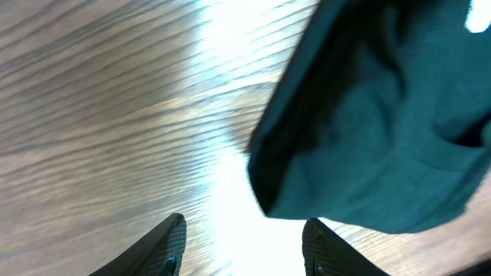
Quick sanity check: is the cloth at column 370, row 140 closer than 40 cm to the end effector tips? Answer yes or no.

Yes.

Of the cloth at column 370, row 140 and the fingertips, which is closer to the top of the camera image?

The cloth at column 370, row 140.

